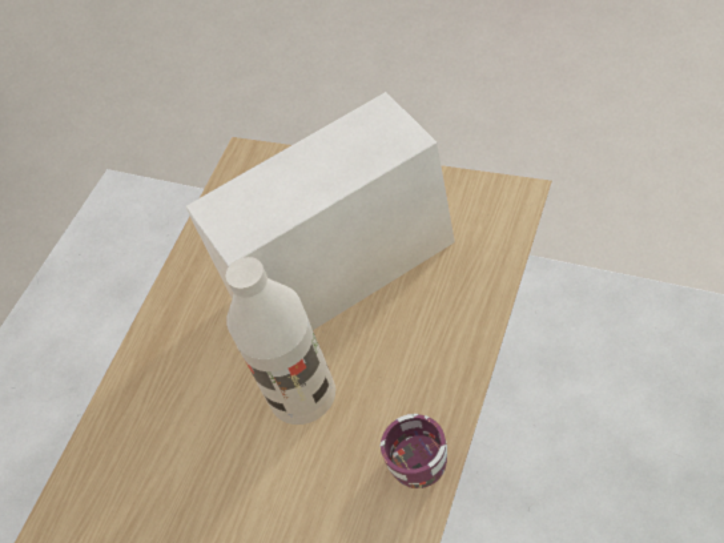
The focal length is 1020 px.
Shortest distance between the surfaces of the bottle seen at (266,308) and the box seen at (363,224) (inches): 0.9
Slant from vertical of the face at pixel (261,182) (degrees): 90
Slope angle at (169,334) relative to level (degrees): 0
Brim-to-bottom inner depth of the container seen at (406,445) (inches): 1.2
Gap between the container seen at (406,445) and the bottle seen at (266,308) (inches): 3.0
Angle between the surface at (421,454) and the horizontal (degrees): 0
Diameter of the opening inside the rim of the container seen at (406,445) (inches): 1.9
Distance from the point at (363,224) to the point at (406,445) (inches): 8.0
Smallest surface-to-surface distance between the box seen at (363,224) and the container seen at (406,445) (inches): 6.1
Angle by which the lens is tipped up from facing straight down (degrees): 38
